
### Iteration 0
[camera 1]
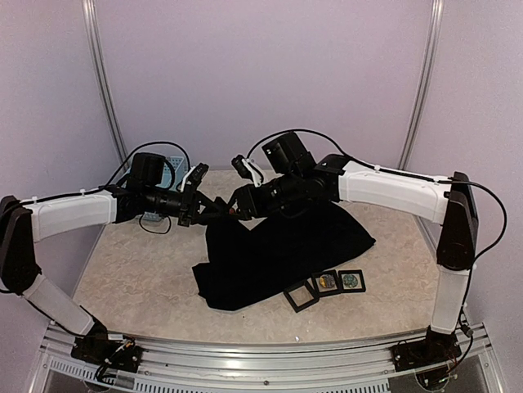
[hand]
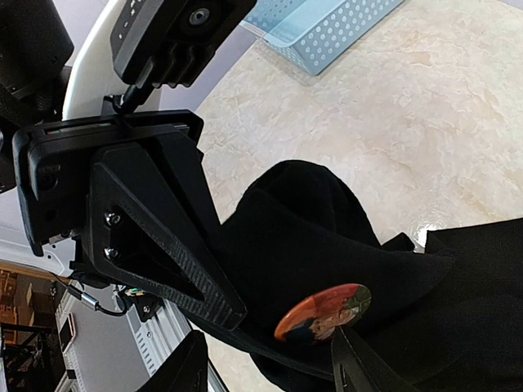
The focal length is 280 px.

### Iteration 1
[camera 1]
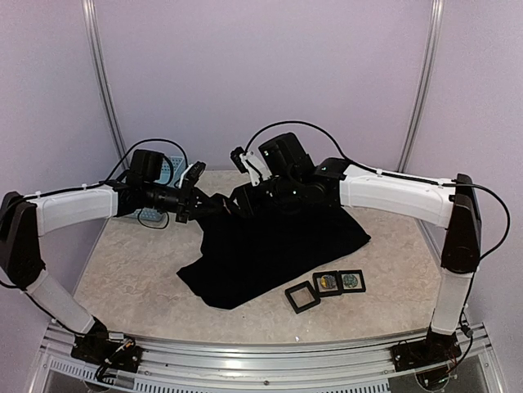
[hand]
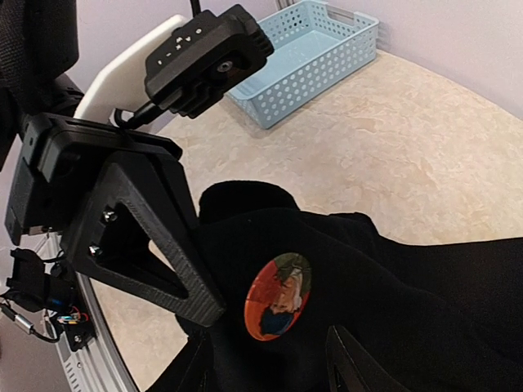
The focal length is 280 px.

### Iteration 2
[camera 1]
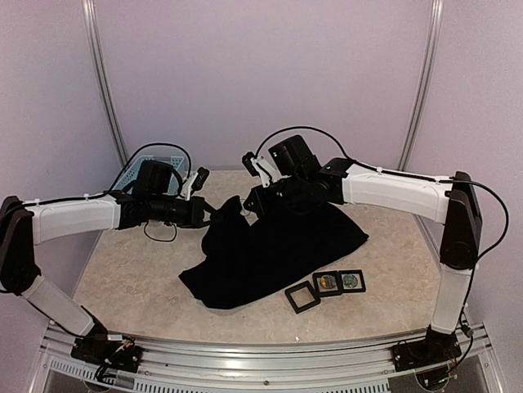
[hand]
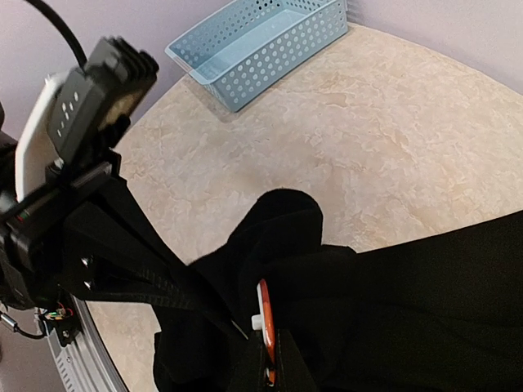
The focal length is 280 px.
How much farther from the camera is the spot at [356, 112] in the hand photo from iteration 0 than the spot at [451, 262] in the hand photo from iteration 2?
10.2 cm
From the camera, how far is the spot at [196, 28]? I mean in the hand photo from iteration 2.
roughly 46.7 cm
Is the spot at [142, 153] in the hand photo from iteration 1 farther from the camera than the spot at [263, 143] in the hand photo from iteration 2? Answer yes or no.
no
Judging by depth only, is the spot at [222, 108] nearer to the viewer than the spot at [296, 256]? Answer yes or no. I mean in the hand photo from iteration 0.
no
